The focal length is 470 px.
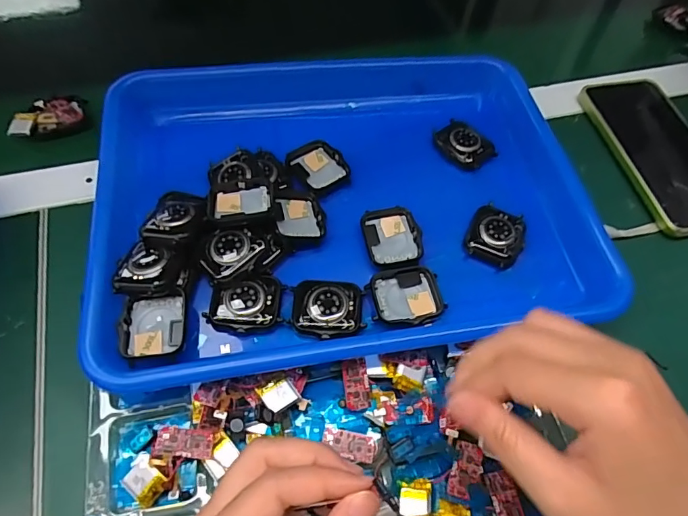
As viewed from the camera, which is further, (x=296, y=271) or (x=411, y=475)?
(x=296, y=271)

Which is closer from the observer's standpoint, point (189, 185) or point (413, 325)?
point (413, 325)

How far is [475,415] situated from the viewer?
0.209 metres

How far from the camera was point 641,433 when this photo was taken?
175 mm

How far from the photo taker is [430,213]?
0.337m

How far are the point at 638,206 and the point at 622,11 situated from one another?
750 mm

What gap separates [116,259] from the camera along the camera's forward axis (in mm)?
283

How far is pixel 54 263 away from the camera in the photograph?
33.0 cm

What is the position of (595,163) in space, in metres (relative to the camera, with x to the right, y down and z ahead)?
(0.217, -0.082, 0.408)

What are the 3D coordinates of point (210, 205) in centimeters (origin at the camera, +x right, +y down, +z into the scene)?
(-8.6, -3.4, 30.4)

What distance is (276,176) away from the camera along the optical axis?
0.334 m

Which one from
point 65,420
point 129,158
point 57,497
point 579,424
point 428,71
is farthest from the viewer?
point 428,71

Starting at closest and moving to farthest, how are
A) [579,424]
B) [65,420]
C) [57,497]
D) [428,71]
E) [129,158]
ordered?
[579,424]
[57,497]
[65,420]
[129,158]
[428,71]

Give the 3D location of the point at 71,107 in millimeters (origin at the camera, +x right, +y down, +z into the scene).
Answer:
(-227, -126, 394)

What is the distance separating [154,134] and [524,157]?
277 mm

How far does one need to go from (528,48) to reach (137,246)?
2026mm

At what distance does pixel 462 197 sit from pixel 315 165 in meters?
0.112

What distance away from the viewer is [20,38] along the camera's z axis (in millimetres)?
1546

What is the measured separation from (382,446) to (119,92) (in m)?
0.303

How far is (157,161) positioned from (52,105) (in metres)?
0.130

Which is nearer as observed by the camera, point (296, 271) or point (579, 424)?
point (579, 424)

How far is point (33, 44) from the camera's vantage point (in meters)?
1.586

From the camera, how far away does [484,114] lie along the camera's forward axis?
38.7cm
